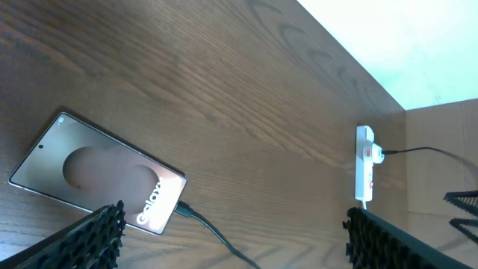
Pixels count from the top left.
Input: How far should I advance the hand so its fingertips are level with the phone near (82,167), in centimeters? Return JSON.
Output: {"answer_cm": 13.9}
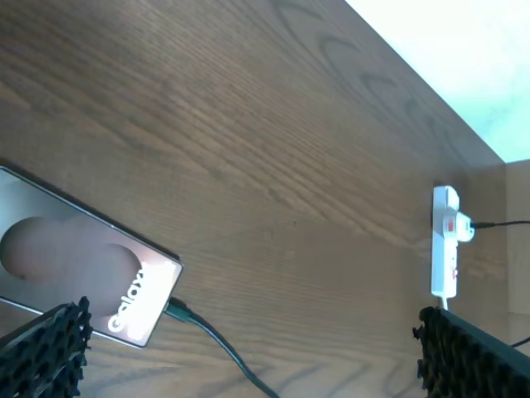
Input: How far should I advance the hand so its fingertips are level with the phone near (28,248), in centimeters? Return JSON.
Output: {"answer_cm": 13.8}
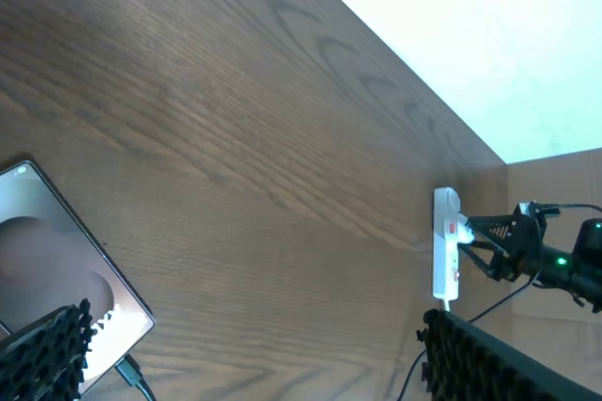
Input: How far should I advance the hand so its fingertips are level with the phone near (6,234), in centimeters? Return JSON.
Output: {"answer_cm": 13.7}
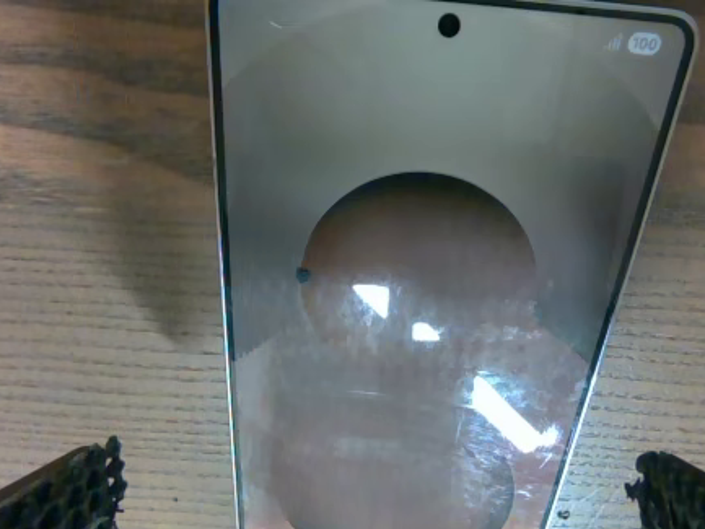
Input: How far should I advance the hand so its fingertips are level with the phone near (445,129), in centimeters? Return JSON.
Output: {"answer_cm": 2.7}
